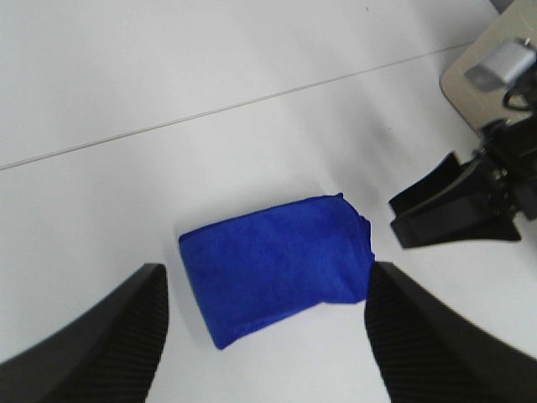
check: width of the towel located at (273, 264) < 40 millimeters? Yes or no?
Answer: no
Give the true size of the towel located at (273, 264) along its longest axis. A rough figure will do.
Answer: 181 millimeters
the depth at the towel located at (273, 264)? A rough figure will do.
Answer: 374 millimeters
